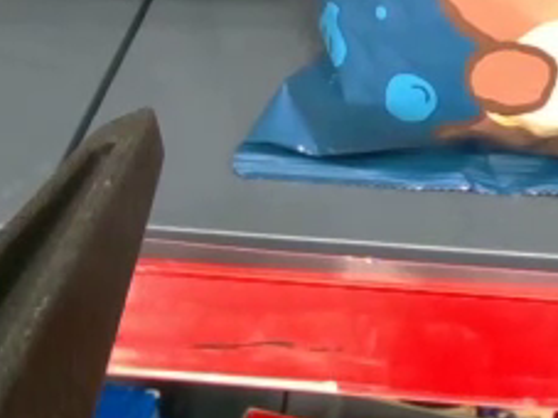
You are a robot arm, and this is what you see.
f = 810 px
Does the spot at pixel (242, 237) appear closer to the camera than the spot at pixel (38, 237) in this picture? no
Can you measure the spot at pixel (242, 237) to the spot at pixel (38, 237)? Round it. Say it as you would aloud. thirteen centimetres
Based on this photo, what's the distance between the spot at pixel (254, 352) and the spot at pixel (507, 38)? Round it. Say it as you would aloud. eleven centimetres
